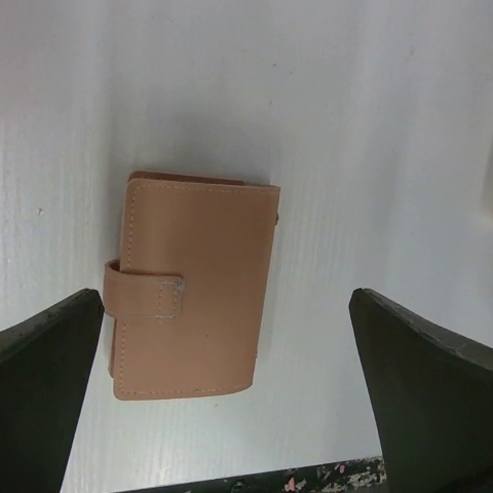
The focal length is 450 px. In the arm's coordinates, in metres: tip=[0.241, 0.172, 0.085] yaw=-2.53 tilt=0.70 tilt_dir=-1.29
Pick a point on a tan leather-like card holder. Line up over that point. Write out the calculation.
Tan leather-like card holder: pixel (187, 274)
Spot straight below the gripper: (195, 260)
Offset right in the picture ≈ -0.004 m
Offset up in the picture ≈ -0.006 m
Picture right, in the arm's axes = (cos(yaw), sin(yaw)) = (cos(-2.53), sin(-2.53)) = (-0.819, -0.574)
Picture up, in the arm's axes = (-sin(yaw), cos(yaw)) = (0.574, -0.819)
Move = offset right · picture right + offset up · picture up = -0.004 · (-0.819, -0.574) + (-0.006) · (0.574, -0.819) = (0.000, 0.007) m
Target = tip + move = (0.241, 0.172) + (0.000, 0.007) = (0.241, 0.179) m
Distance to move = √(0.000² + 0.007²) = 0.007 m
Lined up before moving (within 0.02 m)? 0.007 < 0.02, so yes
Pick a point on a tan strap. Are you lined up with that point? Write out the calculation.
Tan strap: pixel (142, 295)
Spot straight below the gripper: (195, 260)
Offset right in the picture ≈ -0.024 m
Offset up in the picture ≈ -0.014 m
Picture right, in the arm's axes = (cos(yaw), sin(yaw)) = (cos(-2.53), sin(-2.53)) = (-0.819, -0.574)
Picture up, in the arm's axes = (-sin(yaw), cos(yaw)) = (0.574, -0.819)
Move = offset right · picture right + offset up · picture up = -0.024 · (-0.819, -0.574) + (-0.014) · (0.574, -0.819) = (0.012, 0.025) m
Target = tip + move = (0.241, 0.172) + (0.012, 0.025) = (0.253, 0.197) m
Distance to move = √(0.012² + 0.025²) = 0.028 m
Lined up (within 0.02 m)? 0.028 ≥ 0.02, so no
